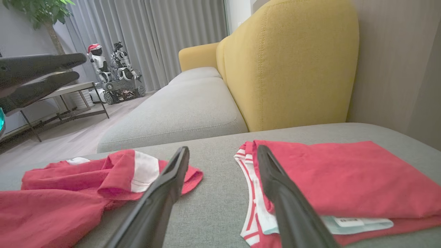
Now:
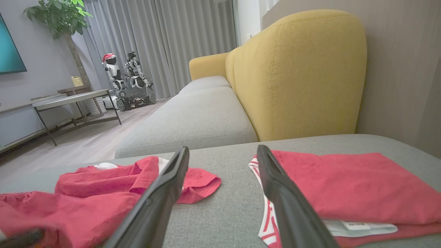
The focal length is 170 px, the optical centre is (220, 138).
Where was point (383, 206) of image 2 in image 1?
[377, 198]
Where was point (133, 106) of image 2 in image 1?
[121, 99]
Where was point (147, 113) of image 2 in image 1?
[136, 106]
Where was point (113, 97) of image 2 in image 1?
[100, 90]
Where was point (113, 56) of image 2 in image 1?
[99, 47]
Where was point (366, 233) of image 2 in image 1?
[359, 229]
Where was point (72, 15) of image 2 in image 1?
[53, 3]
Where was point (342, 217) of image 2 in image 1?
[334, 212]
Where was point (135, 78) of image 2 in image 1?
[122, 70]
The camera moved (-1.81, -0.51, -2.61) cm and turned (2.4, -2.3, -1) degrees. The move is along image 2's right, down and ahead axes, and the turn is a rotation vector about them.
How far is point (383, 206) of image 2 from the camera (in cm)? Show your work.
Match in image 1: (377, 198)
Lens distortion: too large to triangulate
Estimated depth ~ 18.4 cm
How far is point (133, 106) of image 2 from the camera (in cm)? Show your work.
Match in image 1: (121, 99)
Lens distortion: small
Without the rotation = (121, 99) rotated by (-2.4, 2.3, 1) degrees = (131, 106)
Shift in x = 131 - 133 = -2 px, too small to triangulate
Estimated depth ~ 313.7 cm
